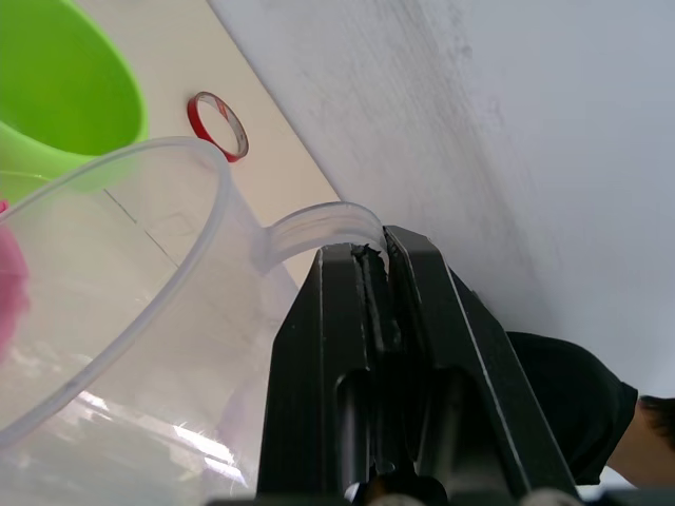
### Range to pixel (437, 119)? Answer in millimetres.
Depth: 656 millimetres.

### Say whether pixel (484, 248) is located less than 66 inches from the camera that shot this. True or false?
true

